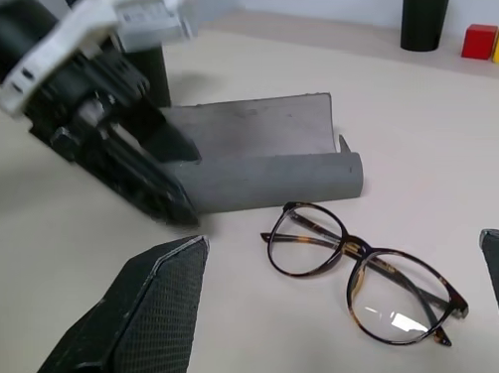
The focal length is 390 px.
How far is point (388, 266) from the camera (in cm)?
23.3
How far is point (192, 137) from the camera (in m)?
0.335
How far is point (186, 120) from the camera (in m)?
0.331
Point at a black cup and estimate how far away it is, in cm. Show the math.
Position in the image: (424, 34)
Edges: (403, 18), (443, 21)
Apparent size = √((443 - 403)² + (21 - 18)²) = 40 px
Actual size ≈ 6.1 cm
Depth = focal length · actual size / apparent size = 390 · 6.1 / 40 = 59.5 cm
